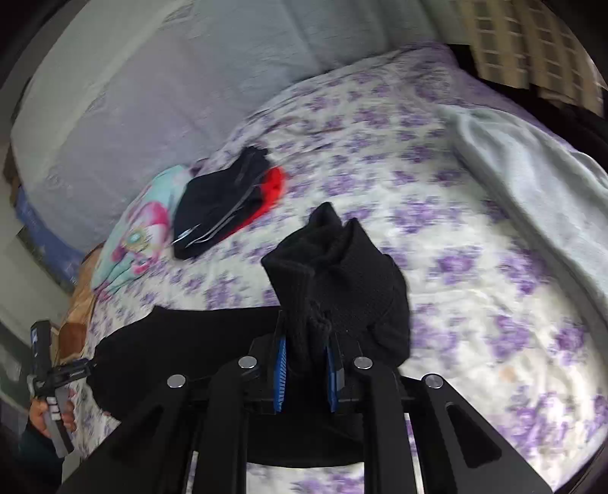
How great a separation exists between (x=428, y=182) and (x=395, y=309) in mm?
257

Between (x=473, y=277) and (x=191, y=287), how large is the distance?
44.3 centimetres

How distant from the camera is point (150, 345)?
326 millimetres

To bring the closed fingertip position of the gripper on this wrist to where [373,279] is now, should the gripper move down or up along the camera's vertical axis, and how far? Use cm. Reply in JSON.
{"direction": "up", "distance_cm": 2.4}

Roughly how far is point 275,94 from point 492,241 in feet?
2.243

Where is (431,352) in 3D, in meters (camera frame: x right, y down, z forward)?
(0.110, 0.082, 0.173)

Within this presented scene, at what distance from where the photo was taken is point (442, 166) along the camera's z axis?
309 mm

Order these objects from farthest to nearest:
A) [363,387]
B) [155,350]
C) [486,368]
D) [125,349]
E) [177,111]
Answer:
[177,111] > [125,349] > [155,350] > [486,368] > [363,387]

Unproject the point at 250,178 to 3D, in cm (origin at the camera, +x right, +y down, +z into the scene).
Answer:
(-10.1, -14.6, 40.4)

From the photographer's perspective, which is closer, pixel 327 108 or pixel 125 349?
pixel 125 349

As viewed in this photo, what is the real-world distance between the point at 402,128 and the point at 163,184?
733mm

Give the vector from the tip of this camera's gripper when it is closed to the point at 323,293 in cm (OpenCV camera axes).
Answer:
(1.0, -1.5, 1.7)

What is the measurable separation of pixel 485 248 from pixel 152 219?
730mm

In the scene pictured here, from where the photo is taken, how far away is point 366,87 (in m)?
0.484

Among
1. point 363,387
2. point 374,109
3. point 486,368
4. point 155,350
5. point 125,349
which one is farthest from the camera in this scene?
point 374,109

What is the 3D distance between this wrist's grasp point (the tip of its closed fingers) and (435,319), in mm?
135

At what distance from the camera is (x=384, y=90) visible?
45.5 cm

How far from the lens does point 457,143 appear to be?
0.255 m

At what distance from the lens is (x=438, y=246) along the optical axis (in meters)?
0.234

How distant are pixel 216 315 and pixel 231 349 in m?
0.067

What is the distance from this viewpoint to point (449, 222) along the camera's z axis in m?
0.244

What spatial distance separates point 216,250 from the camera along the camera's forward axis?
44.1 cm

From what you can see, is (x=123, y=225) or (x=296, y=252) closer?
(x=296, y=252)

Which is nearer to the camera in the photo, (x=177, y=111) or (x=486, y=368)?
(x=486, y=368)

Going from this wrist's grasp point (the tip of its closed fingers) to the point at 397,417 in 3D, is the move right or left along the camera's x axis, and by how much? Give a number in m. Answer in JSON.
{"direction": "right", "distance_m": 0.024}

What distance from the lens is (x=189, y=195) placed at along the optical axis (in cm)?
49.4

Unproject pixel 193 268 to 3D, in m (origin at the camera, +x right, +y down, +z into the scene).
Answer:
(-0.231, 0.021, 0.442)
